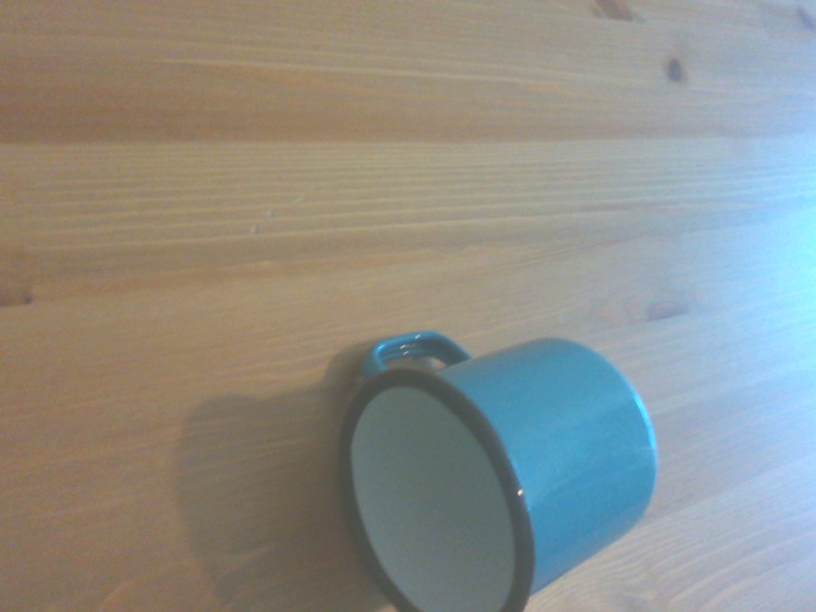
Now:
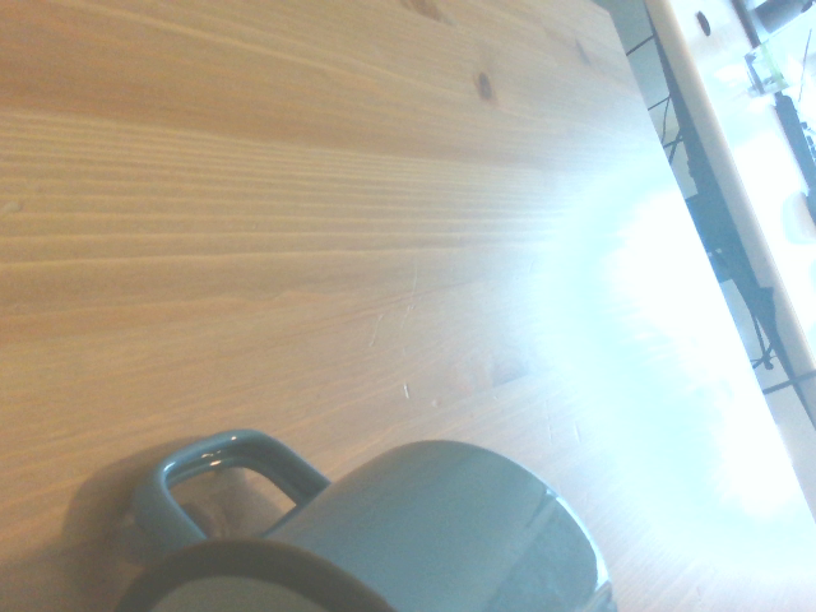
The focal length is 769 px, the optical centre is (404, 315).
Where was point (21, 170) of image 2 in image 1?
[305, 177]
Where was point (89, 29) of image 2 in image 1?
[346, 84]
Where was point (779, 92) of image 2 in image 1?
out of view
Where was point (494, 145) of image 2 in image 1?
[678, 121]
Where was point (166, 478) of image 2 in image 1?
[379, 353]
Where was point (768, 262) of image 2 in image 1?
out of view
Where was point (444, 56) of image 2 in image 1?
[632, 50]
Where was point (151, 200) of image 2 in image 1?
[380, 190]
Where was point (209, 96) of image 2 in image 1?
[422, 116]
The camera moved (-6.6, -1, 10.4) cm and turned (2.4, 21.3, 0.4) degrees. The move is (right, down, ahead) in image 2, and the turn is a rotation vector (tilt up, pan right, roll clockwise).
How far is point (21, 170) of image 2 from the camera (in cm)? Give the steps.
In image 1: (305, 177)
Lens distortion: small
Corrected for the turn = (305, 177) rotated by (-2.4, -21.3, -0.4) degrees = (-15, 197)
Disparity in x = -15 - 21 = -36 px
Pixels from centre = -15 - 404 = -419 px
Depth = (focal length · move right - pixels from centre · move ahead) / disparity = (769 · (-6.6) - (-419) · 10.4) / (-36) = (-5075.4 - (-4357.6)) / (-36) = -717.8 / (-36) = 19.9 cm
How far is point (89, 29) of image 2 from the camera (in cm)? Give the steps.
In image 1: (346, 84)
Lens distortion: small
Corrected for the turn = (346, 84) rotated by (-2.4, -21.3, -0.4) degrees = (36, 98)
Disparity in y = 98 - 29 = 69 px
Pixels from centre = 98 - 315 = -217 px
Depth = (focal length · move down - pixels from centre · move ahead) / disparity = (769 · (-1) - (-217) · 10.4) / 69 = (-769 - (-2256.8)) / 69 = 1487.8 / 69 = 21.6 cm
